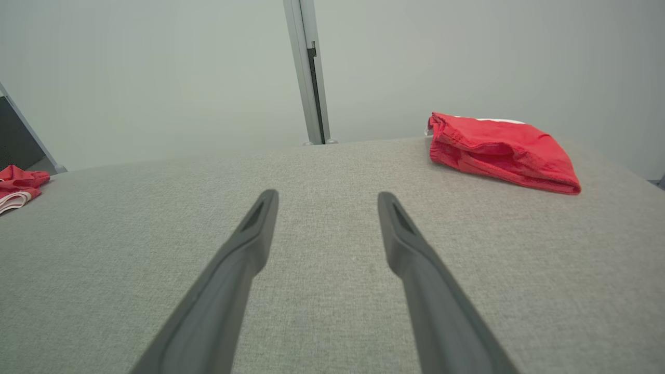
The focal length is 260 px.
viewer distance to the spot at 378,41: 58.8 centimetres
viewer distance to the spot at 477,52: 57.8 centimetres
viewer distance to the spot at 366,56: 60.8 centimetres
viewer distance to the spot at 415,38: 57.7 centimetres
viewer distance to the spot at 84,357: 17.1 centimetres
